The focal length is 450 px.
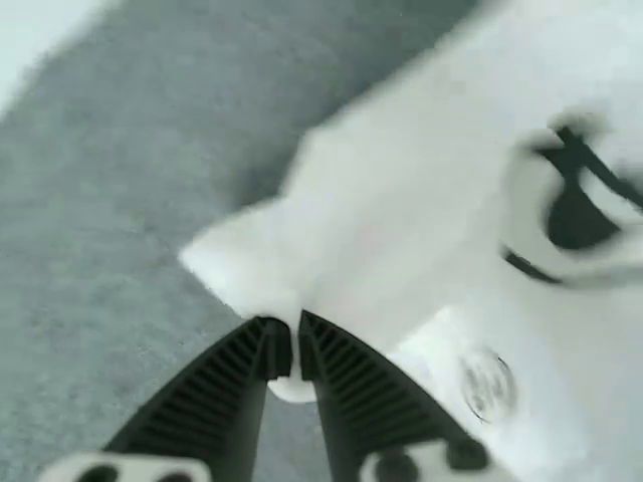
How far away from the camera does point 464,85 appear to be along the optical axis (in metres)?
0.19

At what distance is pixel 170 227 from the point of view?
24.6cm

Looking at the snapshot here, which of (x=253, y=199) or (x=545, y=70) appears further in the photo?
(x=253, y=199)

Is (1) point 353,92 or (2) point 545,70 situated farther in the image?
(1) point 353,92

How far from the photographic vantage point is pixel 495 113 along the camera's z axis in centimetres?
18.7

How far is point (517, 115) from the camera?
186 mm

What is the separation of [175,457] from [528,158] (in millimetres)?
170

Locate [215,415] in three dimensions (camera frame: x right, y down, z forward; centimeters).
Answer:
(-2.1, 3.4, 9.0)

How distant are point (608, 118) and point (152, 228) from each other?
22.1 centimetres

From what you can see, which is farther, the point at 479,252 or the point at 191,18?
the point at 191,18

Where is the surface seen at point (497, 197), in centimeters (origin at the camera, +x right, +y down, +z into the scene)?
(7.4, -1.9, 18.9)

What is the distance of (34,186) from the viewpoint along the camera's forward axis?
0.27 m

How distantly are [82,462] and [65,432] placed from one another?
0.25 metres

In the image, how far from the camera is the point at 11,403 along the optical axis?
0.29 metres

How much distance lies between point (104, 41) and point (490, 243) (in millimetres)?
232

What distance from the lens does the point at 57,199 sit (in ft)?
0.88

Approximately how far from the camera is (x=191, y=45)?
0.24m

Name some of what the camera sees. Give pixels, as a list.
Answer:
- white shirt (402, 241)
